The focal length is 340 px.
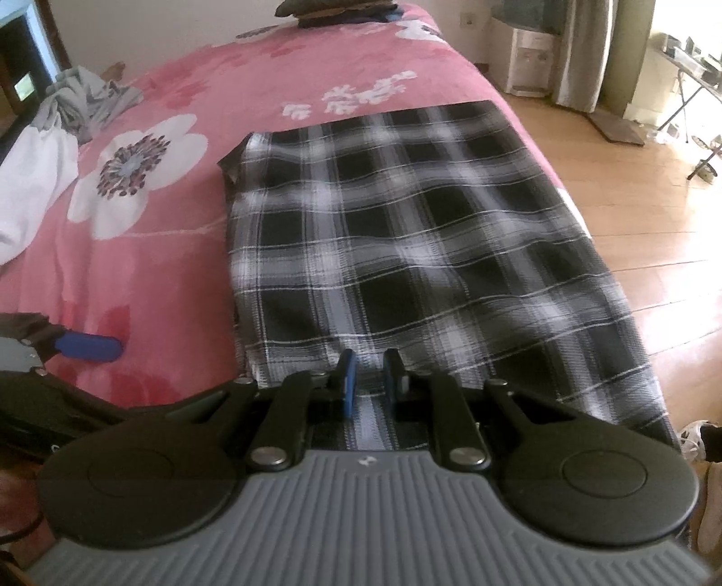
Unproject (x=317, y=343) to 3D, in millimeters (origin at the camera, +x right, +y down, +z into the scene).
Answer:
(-26, 32, 174)

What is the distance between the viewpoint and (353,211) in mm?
228

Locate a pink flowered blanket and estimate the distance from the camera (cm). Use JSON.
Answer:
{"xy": [180, 90], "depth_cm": 49.2}

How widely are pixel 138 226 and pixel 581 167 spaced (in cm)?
132.8

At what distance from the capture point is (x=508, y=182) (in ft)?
0.740

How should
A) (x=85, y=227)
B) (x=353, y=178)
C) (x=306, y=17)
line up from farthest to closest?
1. (x=306, y=17)
2. (x=85, y=227)
3. (x=353, y=178)

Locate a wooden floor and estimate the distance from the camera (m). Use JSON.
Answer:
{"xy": [654, 252], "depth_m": 0.802}

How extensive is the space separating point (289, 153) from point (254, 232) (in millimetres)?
95

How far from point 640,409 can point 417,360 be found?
4.77 inches

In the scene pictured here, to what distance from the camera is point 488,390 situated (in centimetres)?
8.2

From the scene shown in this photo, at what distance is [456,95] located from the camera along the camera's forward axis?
33.9cm

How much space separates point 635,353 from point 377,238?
0.171 m

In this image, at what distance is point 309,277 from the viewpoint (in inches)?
7.74

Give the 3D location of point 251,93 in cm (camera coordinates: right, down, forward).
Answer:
(-16.5, -27.1, 41.2)

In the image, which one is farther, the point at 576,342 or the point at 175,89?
the point at 175,89

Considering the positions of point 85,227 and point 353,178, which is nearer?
point 353,178

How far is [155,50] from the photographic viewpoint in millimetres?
1235

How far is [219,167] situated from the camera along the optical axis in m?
0.312

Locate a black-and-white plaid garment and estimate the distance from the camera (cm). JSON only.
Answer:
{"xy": [406, 235], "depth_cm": 21.2}

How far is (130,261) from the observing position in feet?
0.851
